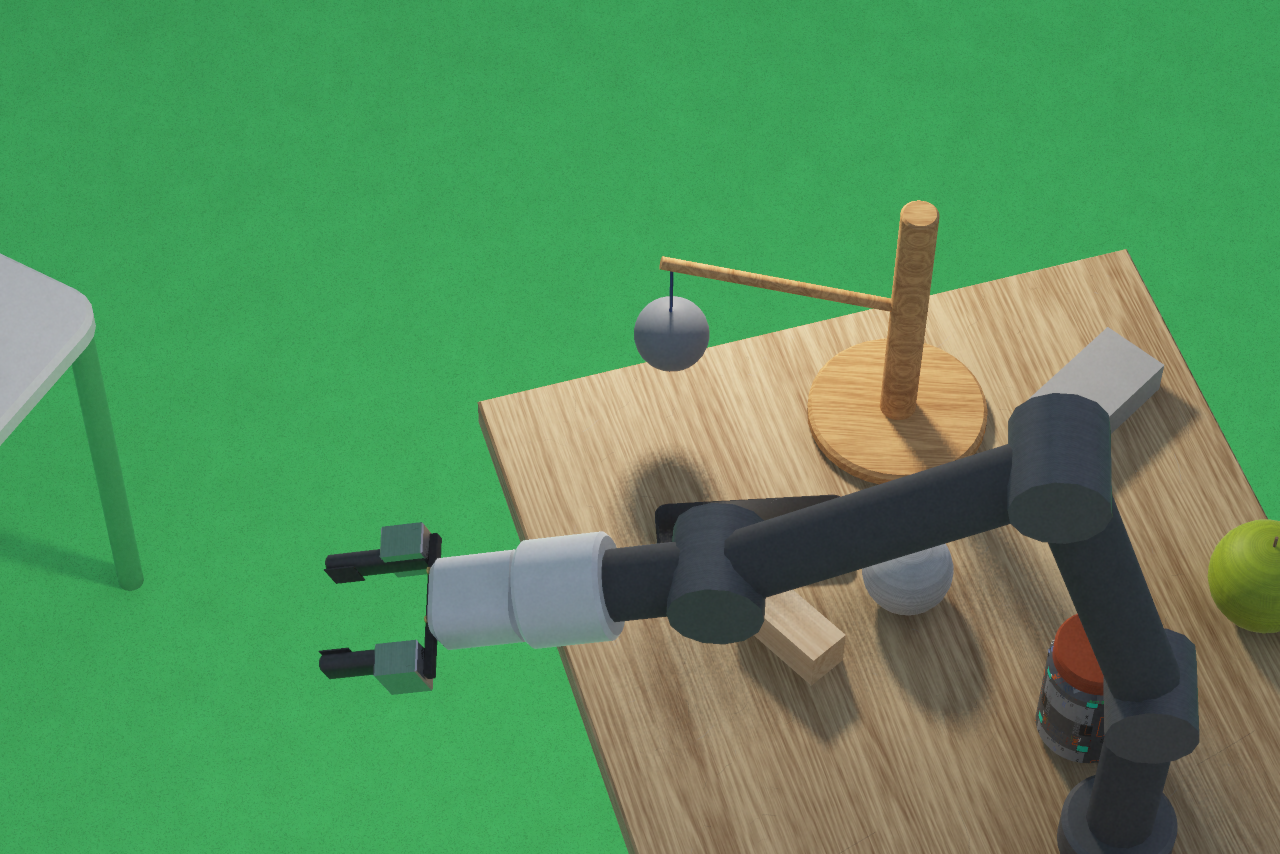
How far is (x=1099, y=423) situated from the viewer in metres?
1.885

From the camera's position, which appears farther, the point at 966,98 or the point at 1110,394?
the point at 966,98

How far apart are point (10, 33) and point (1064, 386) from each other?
77.87 inches

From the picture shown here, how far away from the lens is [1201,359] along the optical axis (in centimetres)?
370.2

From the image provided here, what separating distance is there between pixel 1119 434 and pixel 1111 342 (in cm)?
7.3

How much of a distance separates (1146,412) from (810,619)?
1.134 ft

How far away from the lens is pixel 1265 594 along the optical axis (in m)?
2.285

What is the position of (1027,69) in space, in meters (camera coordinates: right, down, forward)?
(0.484, -0.446, 3.981)

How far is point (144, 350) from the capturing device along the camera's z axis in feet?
12.134

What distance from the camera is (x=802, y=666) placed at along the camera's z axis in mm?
2302

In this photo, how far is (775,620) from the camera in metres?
2.304

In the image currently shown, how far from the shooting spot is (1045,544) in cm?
238.7

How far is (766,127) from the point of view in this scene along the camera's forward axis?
391.9cm

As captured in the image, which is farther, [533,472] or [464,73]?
[464,73]

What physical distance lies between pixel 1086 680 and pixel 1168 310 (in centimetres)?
161.7

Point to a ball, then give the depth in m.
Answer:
(671, 334), 2.362 m

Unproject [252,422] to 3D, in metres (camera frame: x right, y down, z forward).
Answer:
(-0.442, -0.005, 3.636)

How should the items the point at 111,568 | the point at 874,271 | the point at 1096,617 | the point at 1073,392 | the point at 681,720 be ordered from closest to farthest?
the point at 1096,617, the point at 681,720, the point at 1073,392, the point at 111,568, the point at 874,271
